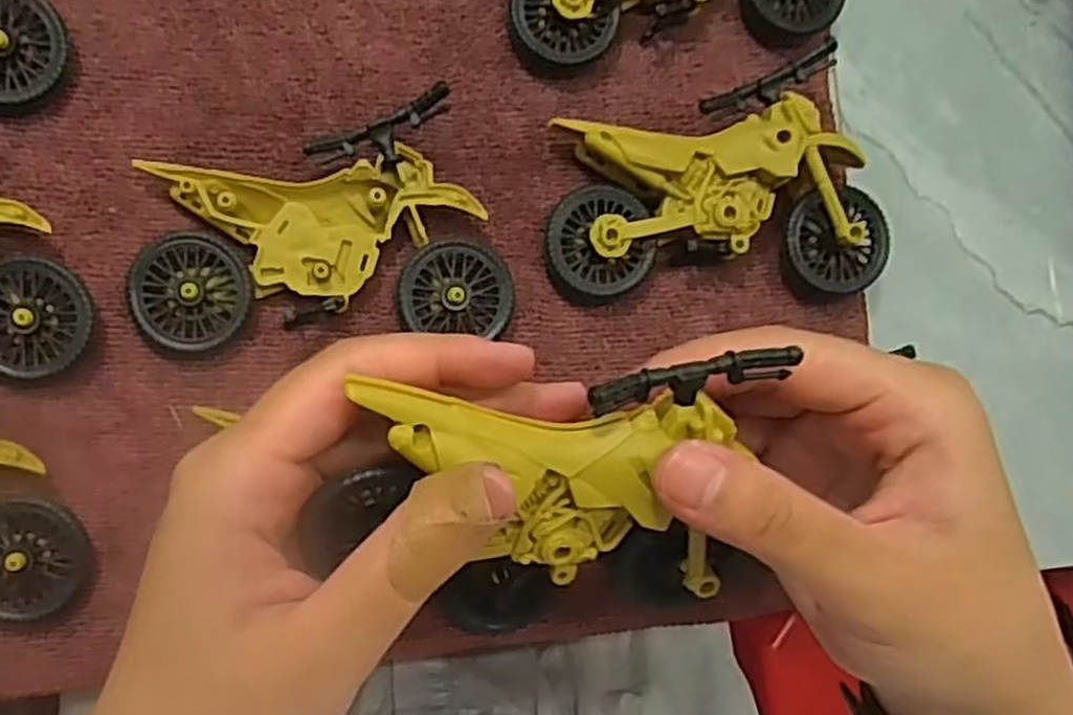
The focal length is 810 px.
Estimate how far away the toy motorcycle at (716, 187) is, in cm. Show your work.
Edge pixels: (544, 237), (891, 235)
Physical size ≈ 11.8 cm
Apparent size = √((891 - 544)² + (237 - 235)²) = 347 px
Distance = focal length × physical size / apparent size = 810 × 11.8 / 347 = 27.5 cm
